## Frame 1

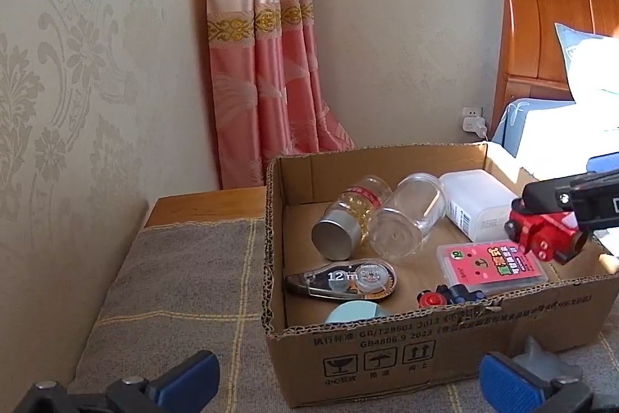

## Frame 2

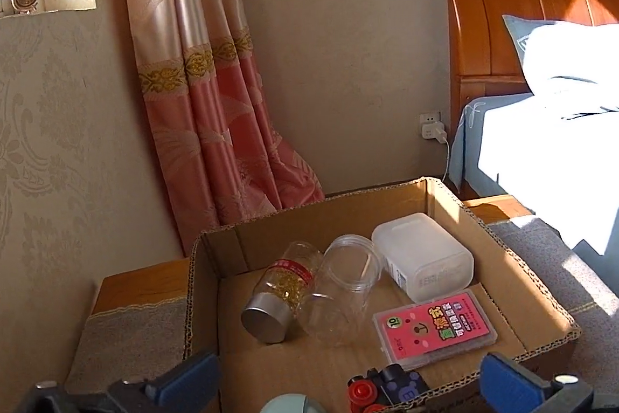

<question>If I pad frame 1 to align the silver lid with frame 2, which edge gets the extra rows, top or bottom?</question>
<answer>top</answer>
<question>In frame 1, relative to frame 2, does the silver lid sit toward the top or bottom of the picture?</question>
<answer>top</answer>
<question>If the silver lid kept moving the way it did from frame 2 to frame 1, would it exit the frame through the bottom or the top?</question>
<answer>the top</answer>
